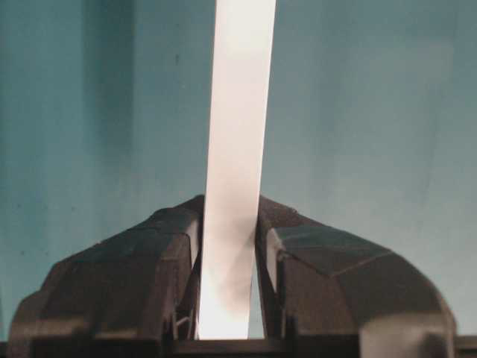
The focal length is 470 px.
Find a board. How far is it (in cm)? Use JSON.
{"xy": [234, 186], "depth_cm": 13.1}
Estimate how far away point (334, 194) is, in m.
0.348
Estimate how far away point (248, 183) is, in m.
0.130
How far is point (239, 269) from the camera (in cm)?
13.7
